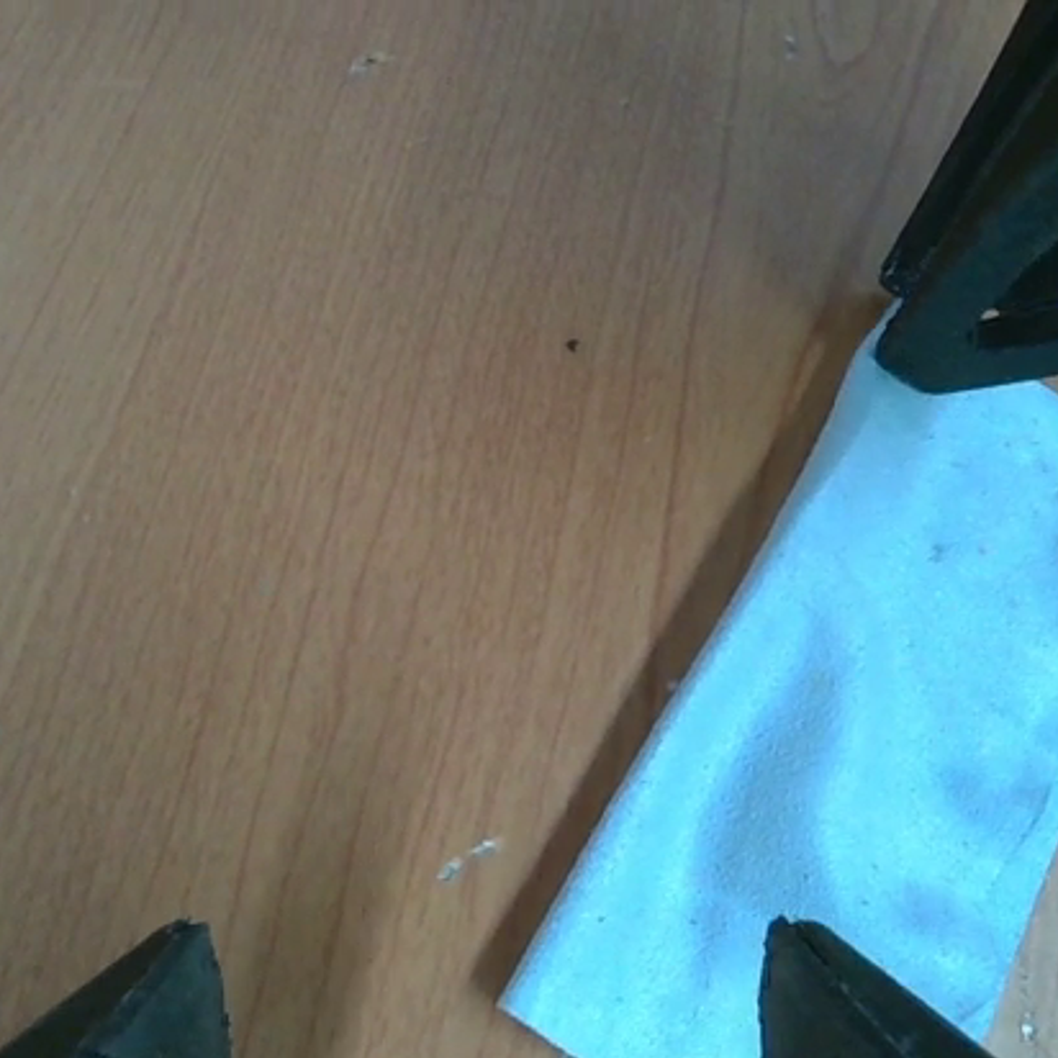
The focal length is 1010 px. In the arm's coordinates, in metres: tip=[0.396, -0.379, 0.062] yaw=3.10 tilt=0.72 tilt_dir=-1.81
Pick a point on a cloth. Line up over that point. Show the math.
Cloth: at (864, 758)
Where the gripper would land: (434, 958)
Gap right in the picture: about 0.068 m
Gap up in the picture: about 0.029 m
Picture right, in the arm's axes = (cos(yaw), sin(yaw)) = (cos(3.10), sin(3.10)) = (-0.999, 0.042)
Picture up, in the arm's axes = (-sin(yaw), cos(yaw)) = (-0.042, -0.999)
Move = gap right * picture right + gap up * picture up = 0.068 * (-0.999, 0.042) + 0.029 * (-0.042, -0.999) = (-0.069, -0.026) m
Target = tip + move = (0.396, -0.379) + (-0.069, -0.026) = (0.327, -0.405) m
Distance to move = sqrt((-0.069)^2 + (-0.026)^2) = 0.074 m
Lined up to begin with (within 0.02 m)? 0.074 >= 0.02, so no
